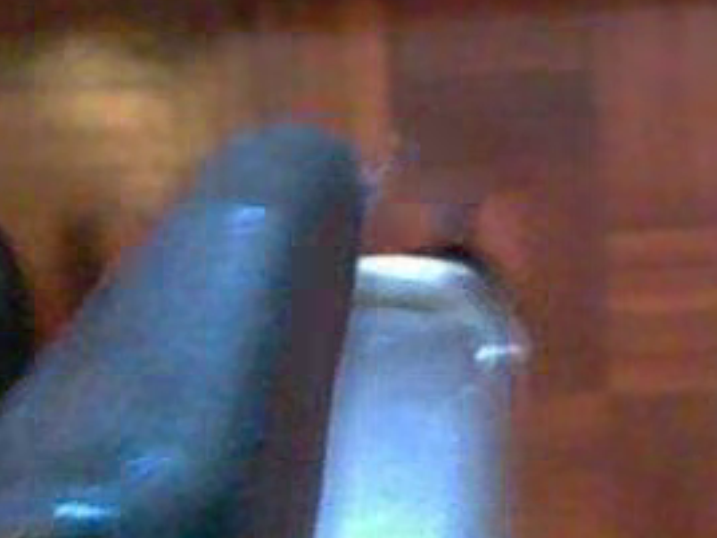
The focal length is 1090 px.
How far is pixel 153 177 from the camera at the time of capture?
71.1cm

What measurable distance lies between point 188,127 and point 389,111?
0.128 metres

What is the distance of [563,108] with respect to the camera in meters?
0.694

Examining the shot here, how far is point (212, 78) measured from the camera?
2.300 ft

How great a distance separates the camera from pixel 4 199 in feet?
2.362

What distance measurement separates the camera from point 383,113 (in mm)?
699

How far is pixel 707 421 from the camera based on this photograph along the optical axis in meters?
0.719

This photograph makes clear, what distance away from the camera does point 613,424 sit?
723mm

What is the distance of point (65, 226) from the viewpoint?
28.33 inches

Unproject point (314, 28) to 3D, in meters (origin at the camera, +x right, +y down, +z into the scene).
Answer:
(-0.028, -0.154, 0.691)

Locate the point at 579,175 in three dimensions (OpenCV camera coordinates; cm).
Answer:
(14.6, -6.2, 70.0)

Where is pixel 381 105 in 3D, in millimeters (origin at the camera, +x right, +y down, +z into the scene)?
(15, -106, 698)

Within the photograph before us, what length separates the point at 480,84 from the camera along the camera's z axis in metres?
0.694
